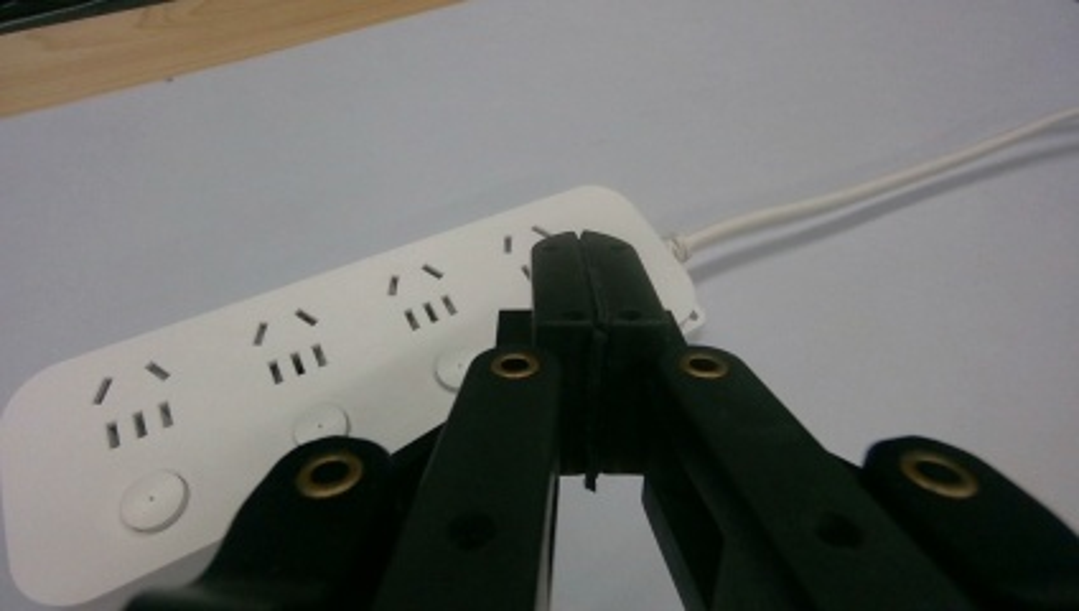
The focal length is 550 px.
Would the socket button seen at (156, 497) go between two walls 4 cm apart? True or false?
True.

